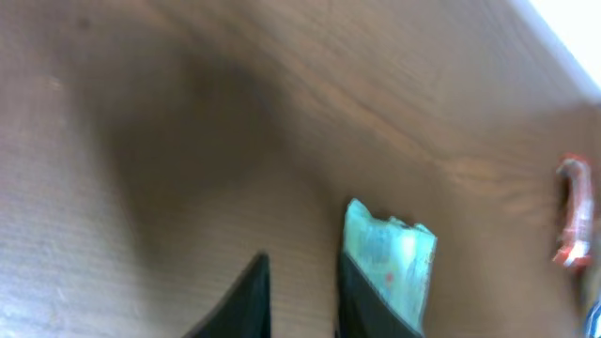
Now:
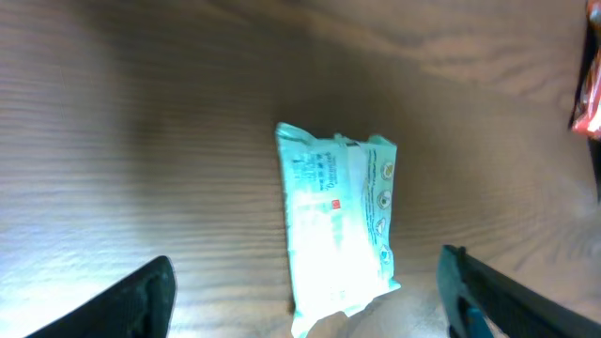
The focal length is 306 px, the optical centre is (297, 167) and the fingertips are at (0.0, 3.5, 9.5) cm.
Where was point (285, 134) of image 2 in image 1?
[356, 209]
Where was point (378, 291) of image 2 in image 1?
out of view
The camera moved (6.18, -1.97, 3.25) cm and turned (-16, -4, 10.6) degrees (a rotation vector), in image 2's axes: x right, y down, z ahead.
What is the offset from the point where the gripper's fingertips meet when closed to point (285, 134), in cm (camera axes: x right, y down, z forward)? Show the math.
Same point in image 1: (356, 209)
Lens distortion: small
Corrected for the turn = (356, 209) rotated by (16, 4, -10.6) degrees = (378, 109)
Parallax in x = 378 - 285 = 93 px
Pixels from centre = 378 - 297 = 81 px
Depth = (focal length × move right - pixels from centre × move ahead) / parallax = (306 × 6.18 - 81 × 3.25) / 93 = (1891.08 - 263.25) / 93 = 1627.83 / 93 = 17.5 cm
Right of the camera = (x - centre x) × depth / focal length = (285 - 297) × 17.5 / 306 = -0.7 cm
Down from the camera = (y - centre y) × depth / focal length = (134 - 167) × 17.5 / 306 = -1.9 cm
From the fingertips = (right, down, depth) - fingertips = (-0.7, -1.9, 17.5) - (0.0, 3.5, 9.5) = (-0.7, -5.4, 8.0) cm
Between the fingers? no
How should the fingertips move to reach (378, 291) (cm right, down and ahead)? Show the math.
Same point in image 1: out of view, so can't triangulate
Estimated depth ≈ 19.7 cm
Right of the camera = (x - centre x) × depth / focal length = (378 - 297) × 19.7 / 306 = 5.2 cm
Down from the camera = (y - centre y) × depth / focal length = (291 - 167) × 19.7 / 306 = 8.0 cm
From the fingertips = (right, down, depth) - fingertips = (5.2, 8.0, 19.7) - (0.0, 3.5, 9.5) = (5.2, 4.5, 10.2) cm
Between the fingers? no
